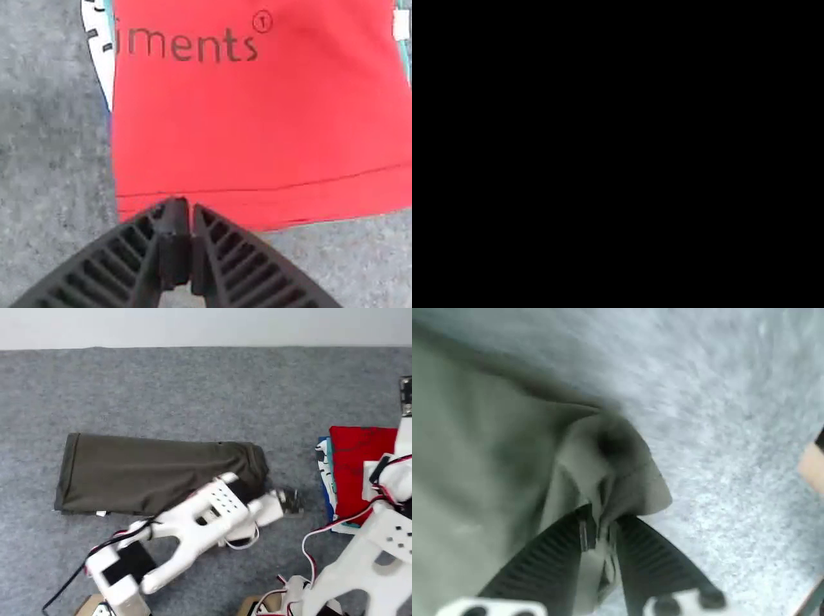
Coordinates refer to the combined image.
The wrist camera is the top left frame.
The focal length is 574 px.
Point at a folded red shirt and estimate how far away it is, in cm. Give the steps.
Position in the image: (260, 46)
Endpoints: (109, 61), (399, 28)
Span in the image = √((399 - 109)² + (61 - 28)²) = 292 px
Physical span ≈ 13.6 cm
Distance from the camera = focal length · physical span / span in the image = 574 · 13.6 / 292 = 26.7 cm
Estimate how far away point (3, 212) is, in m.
0.294
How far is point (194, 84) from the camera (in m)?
0.261
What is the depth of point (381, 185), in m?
0.264
